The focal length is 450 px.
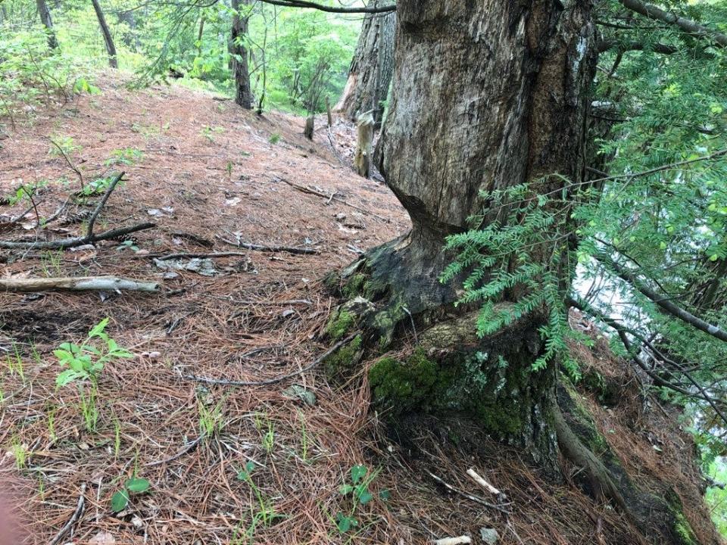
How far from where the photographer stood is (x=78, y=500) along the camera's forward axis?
5.68 ft

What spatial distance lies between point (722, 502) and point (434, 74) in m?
5.65

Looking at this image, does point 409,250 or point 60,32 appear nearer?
point 409,250

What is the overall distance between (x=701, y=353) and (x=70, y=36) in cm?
1910

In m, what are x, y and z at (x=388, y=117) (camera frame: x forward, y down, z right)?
(2.54, -0.88, 0.14)

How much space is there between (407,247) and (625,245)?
1.24m

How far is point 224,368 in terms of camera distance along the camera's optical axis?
2566 mm

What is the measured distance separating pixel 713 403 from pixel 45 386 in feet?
12.5

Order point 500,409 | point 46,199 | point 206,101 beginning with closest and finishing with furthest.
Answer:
point 500,409 → point 46,199 → point 206,101

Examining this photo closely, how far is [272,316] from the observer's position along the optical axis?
3076 mm

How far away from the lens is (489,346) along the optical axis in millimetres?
2434

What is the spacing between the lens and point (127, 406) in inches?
86.8

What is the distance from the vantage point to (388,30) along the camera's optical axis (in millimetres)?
11219

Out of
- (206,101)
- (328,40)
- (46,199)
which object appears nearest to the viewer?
(46,199)

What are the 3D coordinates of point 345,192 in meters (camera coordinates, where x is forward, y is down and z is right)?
(6.52, -1.16, -0.26)

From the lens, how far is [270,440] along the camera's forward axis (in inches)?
84.5

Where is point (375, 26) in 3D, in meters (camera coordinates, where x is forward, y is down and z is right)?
(11.16, -6.12, 0.31)

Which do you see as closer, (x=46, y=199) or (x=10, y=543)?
(x=10, y=543)

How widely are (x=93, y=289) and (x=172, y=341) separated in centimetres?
76

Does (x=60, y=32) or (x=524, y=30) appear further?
(x=60, y=32)

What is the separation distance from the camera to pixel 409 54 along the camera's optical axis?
2389mm

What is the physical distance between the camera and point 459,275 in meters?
2.53

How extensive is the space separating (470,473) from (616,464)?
3.89 ft
